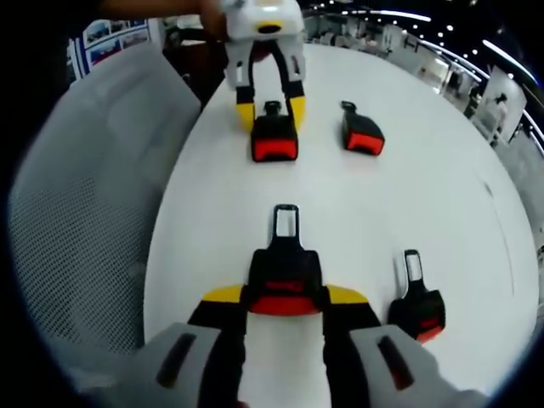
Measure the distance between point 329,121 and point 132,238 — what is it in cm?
30.8

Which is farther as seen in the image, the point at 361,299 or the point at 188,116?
the point at 188,116

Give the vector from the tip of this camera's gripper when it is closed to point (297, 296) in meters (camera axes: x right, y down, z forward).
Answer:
(0.009, -0.006, -0.022)

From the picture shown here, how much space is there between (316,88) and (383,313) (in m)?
0.411

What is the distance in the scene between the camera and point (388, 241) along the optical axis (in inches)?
5.69

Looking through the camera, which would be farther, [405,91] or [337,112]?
[405,91]

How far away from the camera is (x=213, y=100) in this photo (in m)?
0.300

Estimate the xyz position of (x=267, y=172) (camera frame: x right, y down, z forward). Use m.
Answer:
(-0.011, -0.038, 0.189)

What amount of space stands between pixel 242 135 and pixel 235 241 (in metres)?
0.149

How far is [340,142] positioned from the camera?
0.219 meters

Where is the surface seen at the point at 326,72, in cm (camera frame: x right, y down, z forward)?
(15.0, -41.4, 42.1)

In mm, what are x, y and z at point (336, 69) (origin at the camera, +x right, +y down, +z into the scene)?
(202, -479, 460)

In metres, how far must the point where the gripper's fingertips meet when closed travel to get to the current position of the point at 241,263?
0.039

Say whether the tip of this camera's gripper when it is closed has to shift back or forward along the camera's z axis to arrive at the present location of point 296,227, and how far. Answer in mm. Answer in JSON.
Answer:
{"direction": "forward", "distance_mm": 23}

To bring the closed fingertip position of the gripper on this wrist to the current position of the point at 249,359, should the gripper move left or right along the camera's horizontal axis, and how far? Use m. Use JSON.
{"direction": "left", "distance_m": 0.025}

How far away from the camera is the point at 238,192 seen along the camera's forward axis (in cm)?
17.5

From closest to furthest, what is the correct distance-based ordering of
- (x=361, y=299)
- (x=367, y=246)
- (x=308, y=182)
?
(x=361, y=299)
(x=367, y=246)
(x=308, y=182)

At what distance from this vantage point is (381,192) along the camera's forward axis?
0.174m

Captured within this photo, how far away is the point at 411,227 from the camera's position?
151 millimetres

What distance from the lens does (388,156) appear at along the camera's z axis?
0.208 m

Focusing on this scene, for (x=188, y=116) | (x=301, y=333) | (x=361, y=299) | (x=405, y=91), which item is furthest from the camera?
(x=405, y=91)

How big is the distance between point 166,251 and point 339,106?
0.343 meters

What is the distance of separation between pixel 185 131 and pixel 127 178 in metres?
0.143

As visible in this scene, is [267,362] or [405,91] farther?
[405,91]

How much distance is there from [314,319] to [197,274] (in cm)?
10.0

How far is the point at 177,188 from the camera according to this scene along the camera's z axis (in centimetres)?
18.0

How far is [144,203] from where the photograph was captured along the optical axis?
178mm
